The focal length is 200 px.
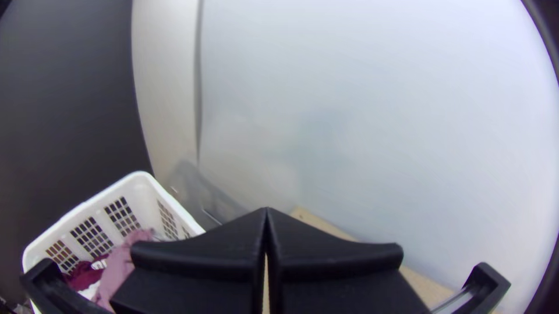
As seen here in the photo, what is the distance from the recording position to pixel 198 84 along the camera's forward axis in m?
0.530

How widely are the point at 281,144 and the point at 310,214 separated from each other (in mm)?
189

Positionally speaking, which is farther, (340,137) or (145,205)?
(145,205)

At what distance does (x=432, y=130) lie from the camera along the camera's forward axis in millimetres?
246

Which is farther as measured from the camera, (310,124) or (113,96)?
(113,96)

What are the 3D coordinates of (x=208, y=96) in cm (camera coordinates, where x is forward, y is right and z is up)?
(52.6, -15.8, 17.9)

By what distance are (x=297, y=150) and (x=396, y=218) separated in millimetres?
273

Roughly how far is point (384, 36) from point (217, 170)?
591 millimetres

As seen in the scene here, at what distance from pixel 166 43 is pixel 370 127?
2.165 ft

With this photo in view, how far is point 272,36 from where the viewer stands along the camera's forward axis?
0.336 meters

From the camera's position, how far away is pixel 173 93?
0.629 metres

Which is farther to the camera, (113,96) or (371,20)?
(113,96)

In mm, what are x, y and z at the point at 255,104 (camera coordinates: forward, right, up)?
(441, -23, 128)

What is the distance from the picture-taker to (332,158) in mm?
390

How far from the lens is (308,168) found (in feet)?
1.430

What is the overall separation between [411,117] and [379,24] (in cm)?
16.1

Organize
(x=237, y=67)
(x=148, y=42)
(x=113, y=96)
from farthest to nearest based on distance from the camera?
1. (x=113, y=96)
2. (x=148, y=42)
3. (x=237, y=67)

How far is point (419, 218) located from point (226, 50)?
577 mm

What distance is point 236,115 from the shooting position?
0.491 metres

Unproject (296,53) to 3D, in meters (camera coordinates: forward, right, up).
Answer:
(0.329, 0.056, 0.197)

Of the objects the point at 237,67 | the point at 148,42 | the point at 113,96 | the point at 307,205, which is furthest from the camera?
the point at 113,96

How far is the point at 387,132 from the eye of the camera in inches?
11.80

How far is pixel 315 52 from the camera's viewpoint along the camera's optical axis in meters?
0.309
